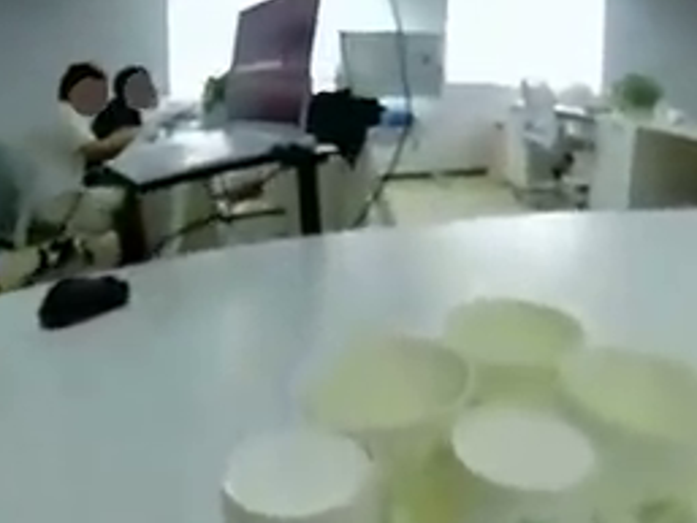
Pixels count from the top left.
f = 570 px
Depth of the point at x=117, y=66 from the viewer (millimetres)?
4196 mm

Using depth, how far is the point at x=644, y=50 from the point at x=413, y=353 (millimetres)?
5963 mm

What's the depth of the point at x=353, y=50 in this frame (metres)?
4.617 m

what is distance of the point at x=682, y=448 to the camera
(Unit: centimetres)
18.2 cm

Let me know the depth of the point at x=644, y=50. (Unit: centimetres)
499.1 cm

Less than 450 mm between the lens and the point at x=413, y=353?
yes

